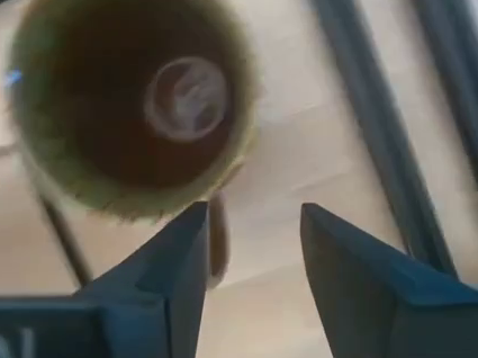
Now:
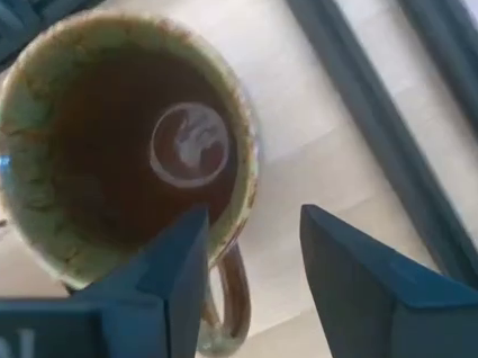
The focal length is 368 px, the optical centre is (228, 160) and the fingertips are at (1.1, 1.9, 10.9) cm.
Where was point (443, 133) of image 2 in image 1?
[427, 118]
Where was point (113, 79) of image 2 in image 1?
[124, 18]
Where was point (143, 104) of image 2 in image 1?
[148, 49]
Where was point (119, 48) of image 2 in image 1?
out of view
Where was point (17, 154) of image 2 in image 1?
[28, 76]
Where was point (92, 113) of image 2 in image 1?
[100, 49]
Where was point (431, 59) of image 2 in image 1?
[428, 49]
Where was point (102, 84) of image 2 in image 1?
[114, 22]
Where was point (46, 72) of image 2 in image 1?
[63, 1]
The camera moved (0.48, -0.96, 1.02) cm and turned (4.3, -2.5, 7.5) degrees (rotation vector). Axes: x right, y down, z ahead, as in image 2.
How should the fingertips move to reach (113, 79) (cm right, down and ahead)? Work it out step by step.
Match in image 1: (124, 18)
Lens distortion: small
Without the rotation = (124, 18) rotated by (-4.3, 2.5, -7.5) degrees = (128, 63)
Disparity in y = 63 - 79 = -16 px
Pixels from centre = 63 - 160 = -97 px
Depth = (focal length * move down - pixels from centre * move ahead) / disparity = (368 * (-0.96) - (-97) * 1.02) / (-16) = (-353.28 - (-98.94)) / (-16) = -254.34 / (-16) = 15.9 cm
Right of the camera = (x - centre x) * depth / focal length = (113 - 228) * 15.9 / 368 = -5.0 cm
Down from the camera = (y - centre y) * depth / focal length = (79 - 160) * 15.9 / 368 = -3.5 cm
From the fingertips = (right, down, depth) - fingertips = (-5.0, -3.5, 15.9) - (1.1, 1.9, 10.9) = (-6.1, -5.4, 5.0) cm
Is that point where the fingertips would close? no
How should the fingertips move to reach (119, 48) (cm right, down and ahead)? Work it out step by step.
Match in image 1: out of view, so can't triangulate
Depth by eye ≈ 13.9 cm
Right of the camera = (x - centre x) * depth / focal length = (119 - 228) * 13.9 / 368 = -4.1 cm
Down from the camera = (y - centre y) * depth / focal length = (48 - 160) * 13.9 / 368 = -4.2 cm
From the fingertips = (right, down, depth) - fingertips = (-4.1, -4.2, 13.9) - (1.1, 1.9, 10.9) = (-5.2, -6.1, 3.0) cm
Is that point where the fingertips would close? no
